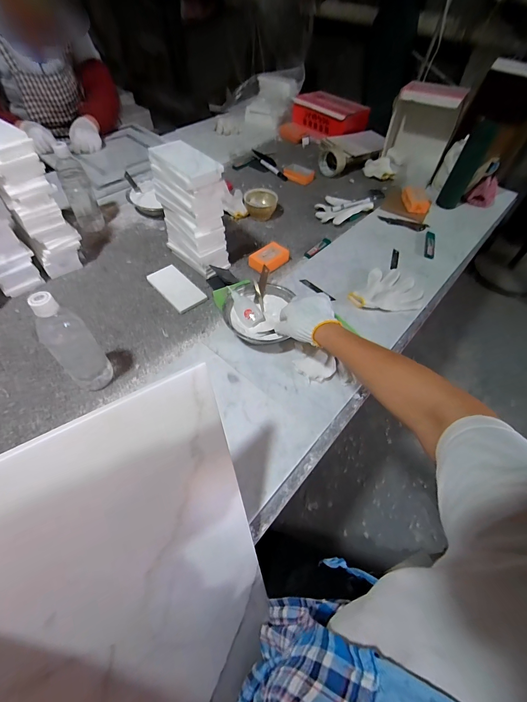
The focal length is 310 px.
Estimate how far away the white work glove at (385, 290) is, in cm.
76.2
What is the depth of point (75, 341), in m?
0.485
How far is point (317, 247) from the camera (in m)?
0.860
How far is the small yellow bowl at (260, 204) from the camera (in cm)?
92.4
